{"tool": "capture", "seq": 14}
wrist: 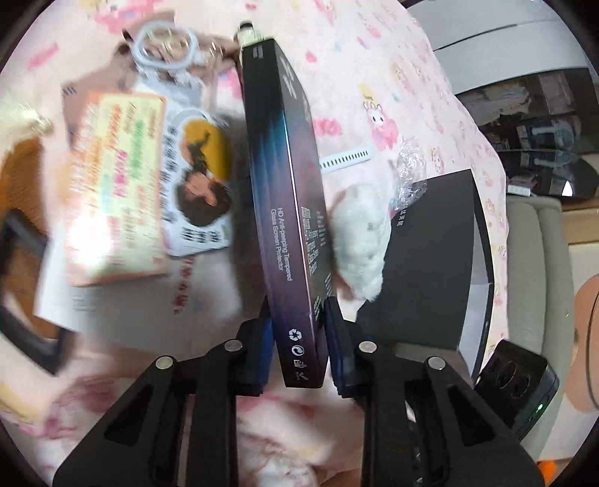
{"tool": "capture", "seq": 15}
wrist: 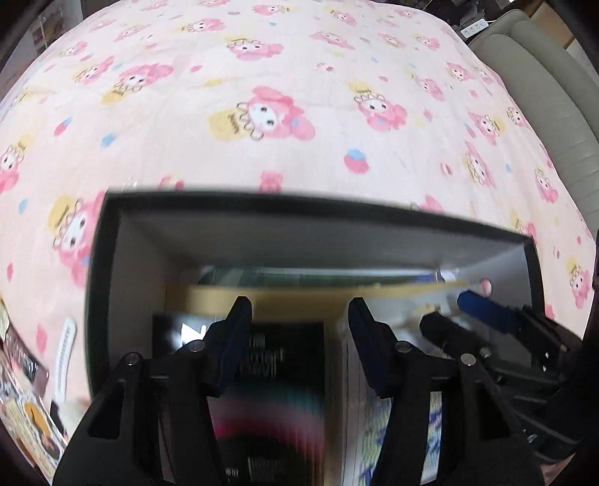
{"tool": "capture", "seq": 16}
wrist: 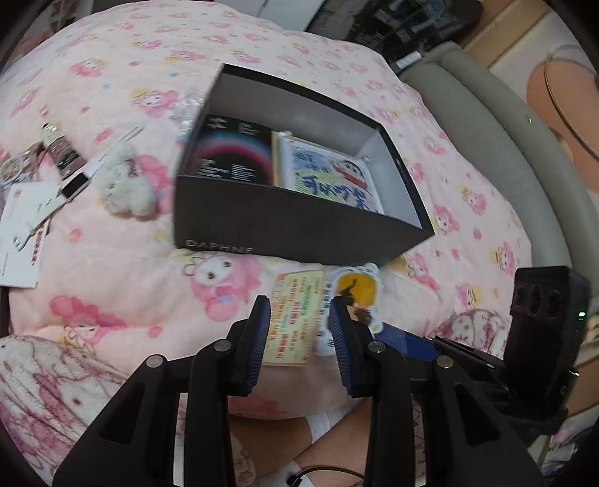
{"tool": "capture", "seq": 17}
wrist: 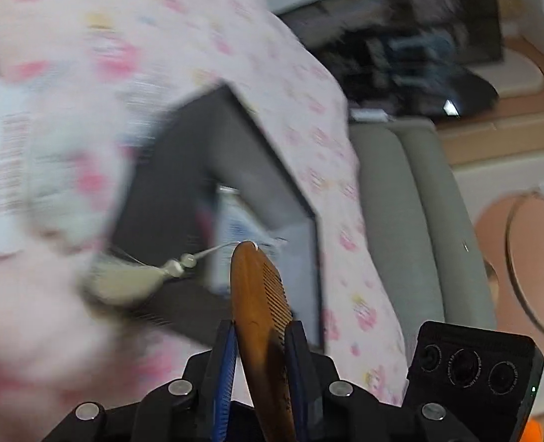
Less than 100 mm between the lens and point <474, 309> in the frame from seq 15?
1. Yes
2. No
2.
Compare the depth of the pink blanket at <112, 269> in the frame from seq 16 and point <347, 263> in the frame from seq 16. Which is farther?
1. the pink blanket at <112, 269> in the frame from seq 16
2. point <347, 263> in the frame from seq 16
2.
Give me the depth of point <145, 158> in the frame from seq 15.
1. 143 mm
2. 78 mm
1.
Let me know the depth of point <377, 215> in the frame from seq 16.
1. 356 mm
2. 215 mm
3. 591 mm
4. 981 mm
2.
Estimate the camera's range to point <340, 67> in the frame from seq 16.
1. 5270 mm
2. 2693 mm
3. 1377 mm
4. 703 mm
4.
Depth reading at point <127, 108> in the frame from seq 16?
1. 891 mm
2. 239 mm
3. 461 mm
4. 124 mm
2.
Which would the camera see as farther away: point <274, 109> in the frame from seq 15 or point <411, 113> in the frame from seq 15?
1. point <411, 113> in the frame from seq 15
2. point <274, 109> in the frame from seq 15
1.
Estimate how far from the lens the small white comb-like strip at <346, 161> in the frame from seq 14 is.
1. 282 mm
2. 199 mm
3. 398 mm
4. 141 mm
2.
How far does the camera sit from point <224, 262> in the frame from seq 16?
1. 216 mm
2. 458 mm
1.
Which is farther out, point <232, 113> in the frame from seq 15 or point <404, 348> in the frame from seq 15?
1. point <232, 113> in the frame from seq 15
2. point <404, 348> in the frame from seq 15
1.
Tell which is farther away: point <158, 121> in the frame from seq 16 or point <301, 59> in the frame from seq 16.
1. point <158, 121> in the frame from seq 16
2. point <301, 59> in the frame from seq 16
2.
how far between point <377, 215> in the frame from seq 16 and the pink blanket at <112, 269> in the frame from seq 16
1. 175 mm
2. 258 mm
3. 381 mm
2.
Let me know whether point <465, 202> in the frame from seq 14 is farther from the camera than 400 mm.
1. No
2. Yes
1.
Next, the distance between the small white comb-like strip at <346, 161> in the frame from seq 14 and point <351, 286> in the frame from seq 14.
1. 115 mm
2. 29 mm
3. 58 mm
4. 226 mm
1.
